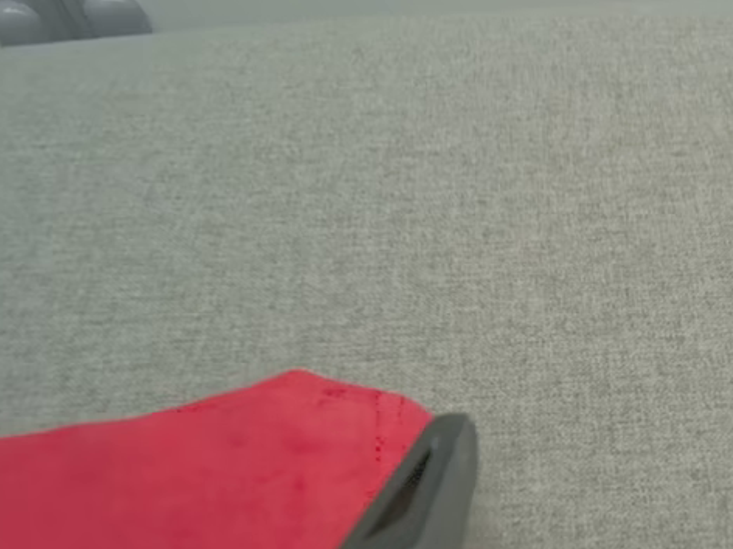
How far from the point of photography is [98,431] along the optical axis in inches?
7.15

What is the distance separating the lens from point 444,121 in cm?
25.0

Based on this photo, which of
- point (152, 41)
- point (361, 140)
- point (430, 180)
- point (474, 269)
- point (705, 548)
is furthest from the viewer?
point (152, 41)

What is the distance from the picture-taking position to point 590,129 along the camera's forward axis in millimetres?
234

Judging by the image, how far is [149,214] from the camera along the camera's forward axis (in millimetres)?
238

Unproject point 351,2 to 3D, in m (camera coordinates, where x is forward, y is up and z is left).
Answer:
(0.622, 0.200, 0.006)

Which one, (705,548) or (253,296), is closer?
(705,548)

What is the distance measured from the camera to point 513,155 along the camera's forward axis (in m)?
0.23

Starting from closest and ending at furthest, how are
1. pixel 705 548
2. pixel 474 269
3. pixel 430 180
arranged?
pixel 705 548 < pixel 474 269 < pixel 430 180

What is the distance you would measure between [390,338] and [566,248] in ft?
0.17

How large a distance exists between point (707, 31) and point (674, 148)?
0.243 ft

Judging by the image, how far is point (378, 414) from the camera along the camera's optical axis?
171 millimetres

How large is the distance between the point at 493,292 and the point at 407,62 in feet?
0.38

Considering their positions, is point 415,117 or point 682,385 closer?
point 682,385

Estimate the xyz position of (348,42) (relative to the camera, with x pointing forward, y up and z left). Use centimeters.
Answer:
(29.6, 8.1, 0.4)

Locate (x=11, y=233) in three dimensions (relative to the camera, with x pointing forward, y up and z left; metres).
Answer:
(0.243, 0.010, 0.092)

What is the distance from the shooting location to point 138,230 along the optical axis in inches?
9.20

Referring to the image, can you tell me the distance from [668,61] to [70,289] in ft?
0.64

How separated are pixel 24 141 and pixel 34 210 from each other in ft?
0.13

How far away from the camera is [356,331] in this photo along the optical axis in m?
0.19

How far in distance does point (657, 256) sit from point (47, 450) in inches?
5.76

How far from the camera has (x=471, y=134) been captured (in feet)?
0.80

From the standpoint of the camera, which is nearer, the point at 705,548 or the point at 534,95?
the point at 705,548
